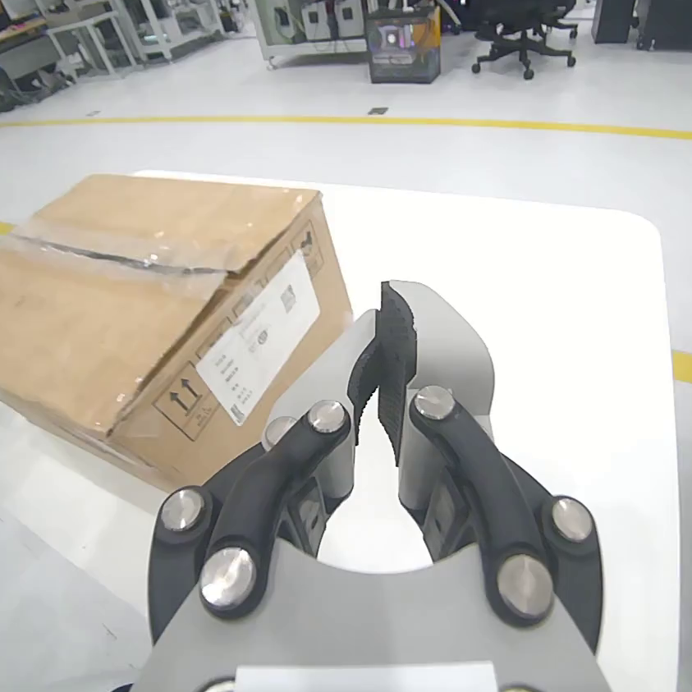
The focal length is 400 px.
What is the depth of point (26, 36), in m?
3.605
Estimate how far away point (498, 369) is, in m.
0.382
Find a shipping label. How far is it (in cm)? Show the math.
Location: (259, 338)
Edge pixels: (216, 397), (307, 268)
Size in pixels = sqrt((307 - 216)^2 + (397 - 268)^2) = 158 px
True size ≈ 12.4 cm
Depth = focal length * true size / size in pixels = 400 * 12.4 / 158 = 31.4 cm
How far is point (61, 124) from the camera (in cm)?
312.0
